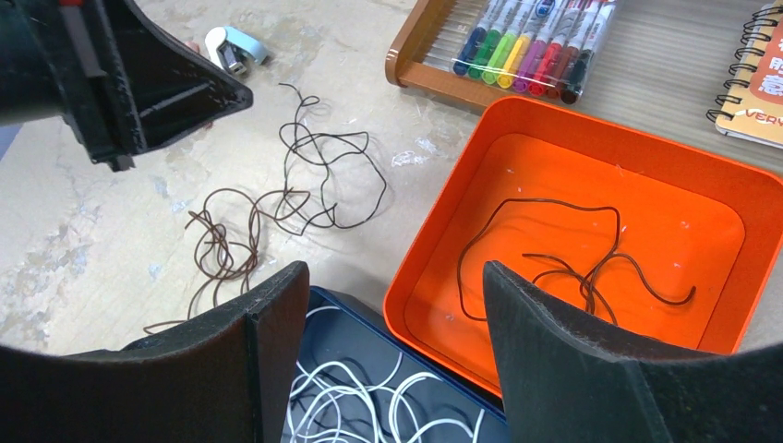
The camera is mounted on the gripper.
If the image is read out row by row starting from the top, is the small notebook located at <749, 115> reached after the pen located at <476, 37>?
Yes.
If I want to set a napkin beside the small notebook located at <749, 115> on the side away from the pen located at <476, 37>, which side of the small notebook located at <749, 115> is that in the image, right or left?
Right.
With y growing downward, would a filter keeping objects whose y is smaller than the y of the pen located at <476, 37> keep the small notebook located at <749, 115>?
No.
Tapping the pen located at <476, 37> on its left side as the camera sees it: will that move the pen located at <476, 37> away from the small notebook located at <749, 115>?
No.
